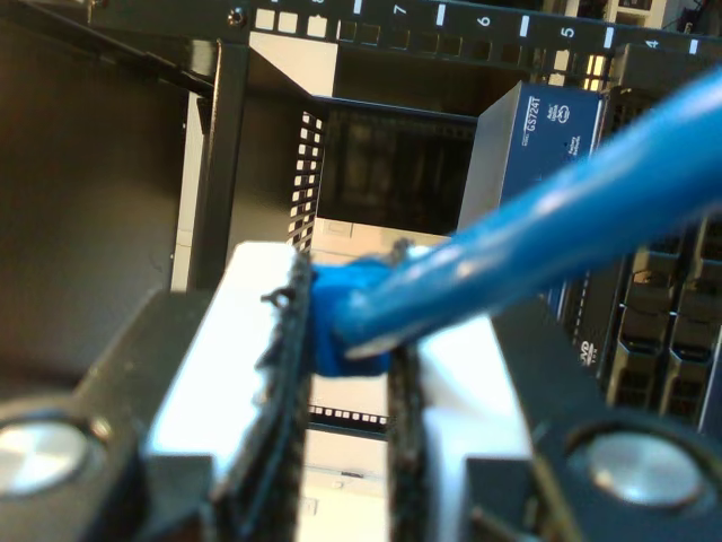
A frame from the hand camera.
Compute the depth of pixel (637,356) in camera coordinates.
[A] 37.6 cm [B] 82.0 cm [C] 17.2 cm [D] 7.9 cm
[A] 37.6 cm
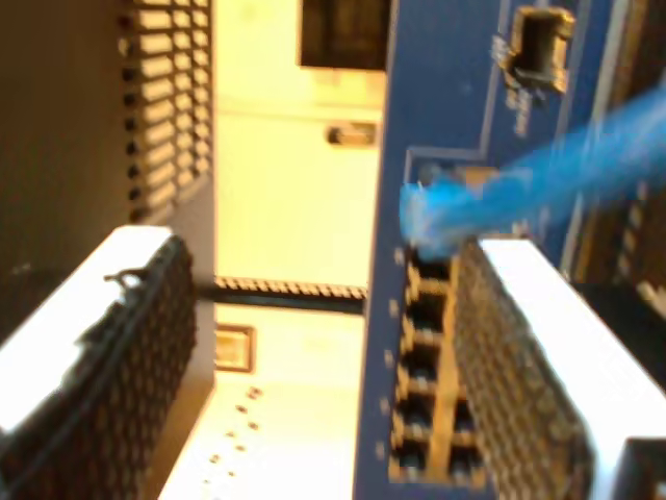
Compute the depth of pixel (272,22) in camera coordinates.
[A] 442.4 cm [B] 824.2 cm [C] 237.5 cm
[C] 237.5 cm
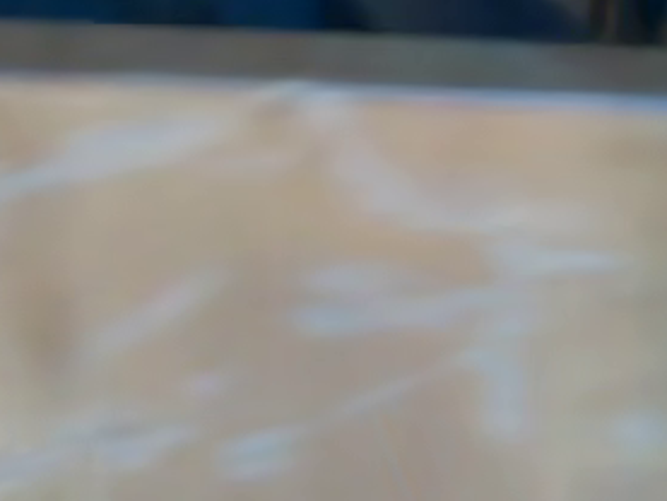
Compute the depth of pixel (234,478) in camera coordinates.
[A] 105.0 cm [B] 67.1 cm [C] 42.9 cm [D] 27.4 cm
[D] 27.4 cm
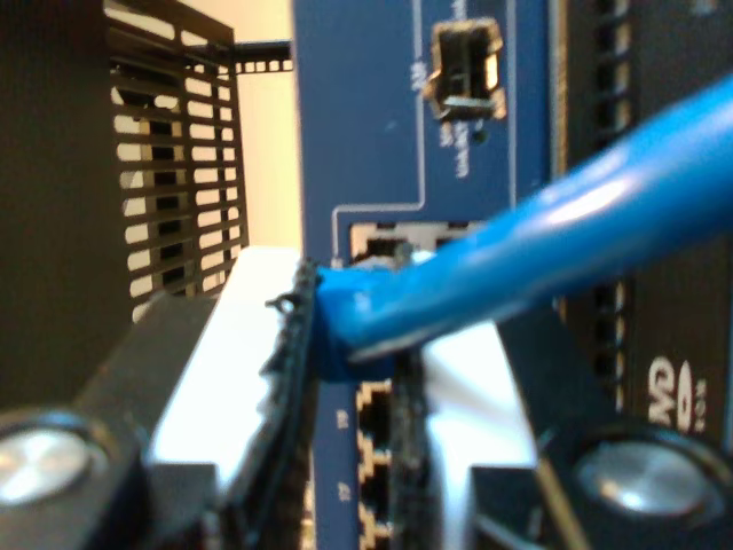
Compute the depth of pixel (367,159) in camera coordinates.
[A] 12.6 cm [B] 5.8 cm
[A] 12.6 cm
